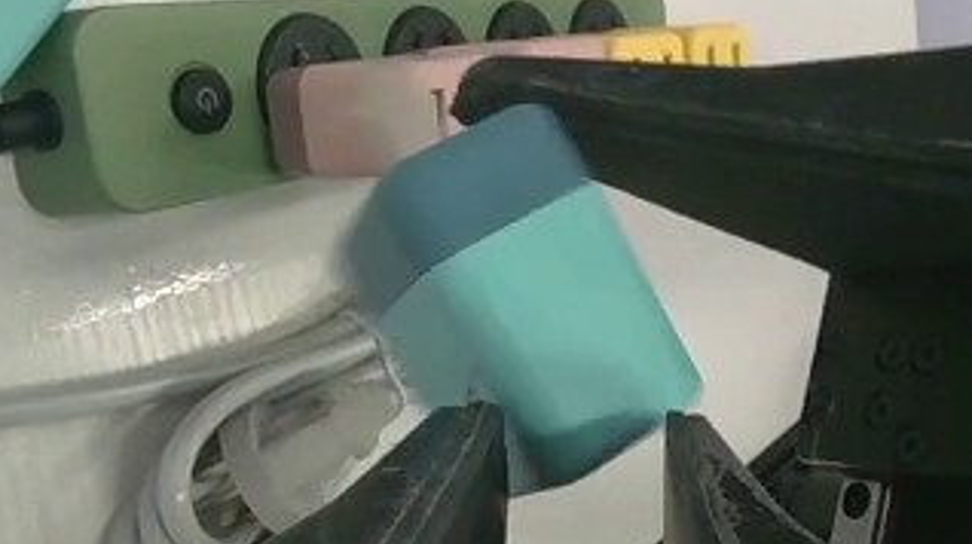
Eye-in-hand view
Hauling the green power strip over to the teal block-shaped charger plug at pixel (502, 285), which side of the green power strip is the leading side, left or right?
Right
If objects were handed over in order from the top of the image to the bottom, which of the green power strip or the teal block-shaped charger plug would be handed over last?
The teal block-shaped charger plug
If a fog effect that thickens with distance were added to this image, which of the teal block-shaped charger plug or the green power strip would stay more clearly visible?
The teal block-shaped charger plug
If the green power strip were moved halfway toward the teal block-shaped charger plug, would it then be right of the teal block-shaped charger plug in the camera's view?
No
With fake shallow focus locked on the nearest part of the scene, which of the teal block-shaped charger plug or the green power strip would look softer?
The green power strip
